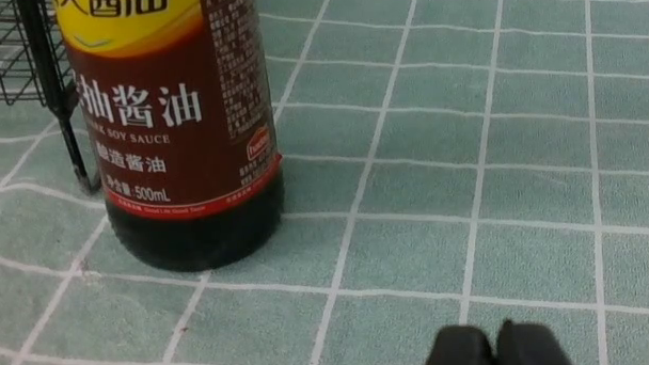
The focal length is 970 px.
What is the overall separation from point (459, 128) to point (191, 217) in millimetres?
139

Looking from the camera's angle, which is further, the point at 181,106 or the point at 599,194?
the point at 599,194

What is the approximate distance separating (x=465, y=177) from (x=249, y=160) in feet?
0.333

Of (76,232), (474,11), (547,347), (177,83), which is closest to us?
(547,347)

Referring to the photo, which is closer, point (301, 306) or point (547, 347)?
point (547, 347)

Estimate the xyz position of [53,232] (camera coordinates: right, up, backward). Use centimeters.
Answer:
(-10.6, -1.9, -40.6)

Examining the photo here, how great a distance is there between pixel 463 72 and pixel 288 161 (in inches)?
4.10

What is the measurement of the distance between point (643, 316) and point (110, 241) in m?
0.207

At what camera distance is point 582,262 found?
1.168 feet

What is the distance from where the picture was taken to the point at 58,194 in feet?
1.392

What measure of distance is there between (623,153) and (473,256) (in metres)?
0.092

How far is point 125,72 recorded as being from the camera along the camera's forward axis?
0.309 metres

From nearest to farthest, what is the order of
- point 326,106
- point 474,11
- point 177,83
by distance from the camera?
point 177,83, point 326,106, point 474,11

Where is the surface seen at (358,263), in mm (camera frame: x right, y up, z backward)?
(13, -31, -371)

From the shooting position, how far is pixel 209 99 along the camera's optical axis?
324mm

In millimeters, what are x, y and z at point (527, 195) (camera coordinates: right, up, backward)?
(83, -6, -391)

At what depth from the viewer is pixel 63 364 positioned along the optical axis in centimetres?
34.9

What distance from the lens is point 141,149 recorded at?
0.331 metres

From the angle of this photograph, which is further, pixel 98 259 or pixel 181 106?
pixel 98 259

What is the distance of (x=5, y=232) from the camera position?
40.9 centimetres

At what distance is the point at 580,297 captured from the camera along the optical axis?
1.122 feet

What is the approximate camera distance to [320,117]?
0.452 meters

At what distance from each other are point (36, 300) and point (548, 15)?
29.2 cm
